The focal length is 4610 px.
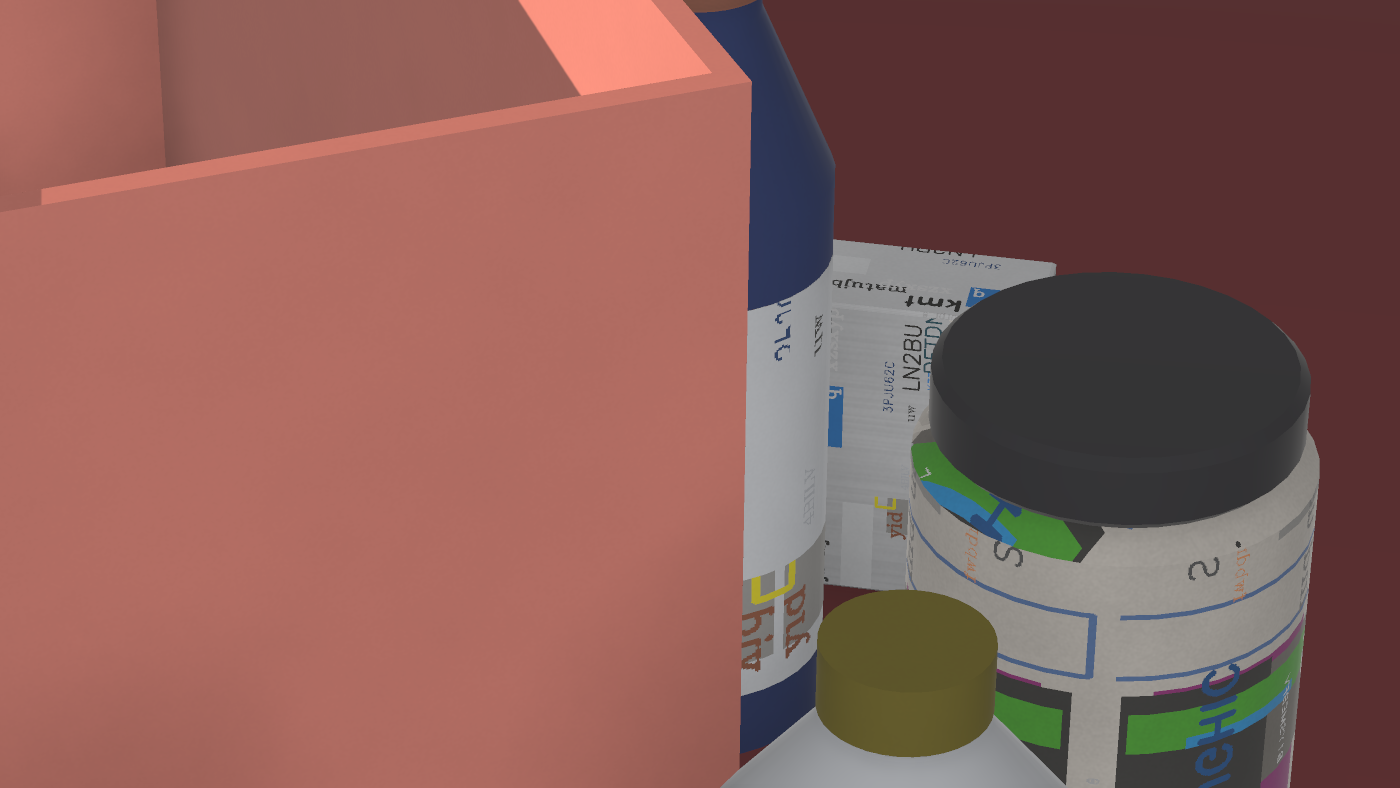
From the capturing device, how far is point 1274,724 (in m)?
0.87

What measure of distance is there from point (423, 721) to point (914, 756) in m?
0.09

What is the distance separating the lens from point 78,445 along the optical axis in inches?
29.30

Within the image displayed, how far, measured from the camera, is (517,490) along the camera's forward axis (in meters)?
0.78

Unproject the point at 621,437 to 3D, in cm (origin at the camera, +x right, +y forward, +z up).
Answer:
(-1.3, 78.4, -0.7)

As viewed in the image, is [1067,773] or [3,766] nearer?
[3,766]

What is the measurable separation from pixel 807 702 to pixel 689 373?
0.21 m

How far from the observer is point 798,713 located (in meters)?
0.98

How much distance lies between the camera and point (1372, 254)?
115.3 cm

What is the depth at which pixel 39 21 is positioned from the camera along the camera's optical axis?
112.8 centimetres

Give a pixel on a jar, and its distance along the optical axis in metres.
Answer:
[1125,523], 0.828 metres

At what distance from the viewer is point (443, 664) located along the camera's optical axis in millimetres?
794

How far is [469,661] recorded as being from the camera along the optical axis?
2.611 feet

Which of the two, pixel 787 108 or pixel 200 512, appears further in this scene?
pixel 787 108

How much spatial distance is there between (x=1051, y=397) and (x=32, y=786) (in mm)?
199

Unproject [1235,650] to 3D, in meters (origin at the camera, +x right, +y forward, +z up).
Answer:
(0.098, 0.847, -0.047)

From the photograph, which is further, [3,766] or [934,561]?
[934,561]

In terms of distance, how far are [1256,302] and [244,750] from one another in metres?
0.41
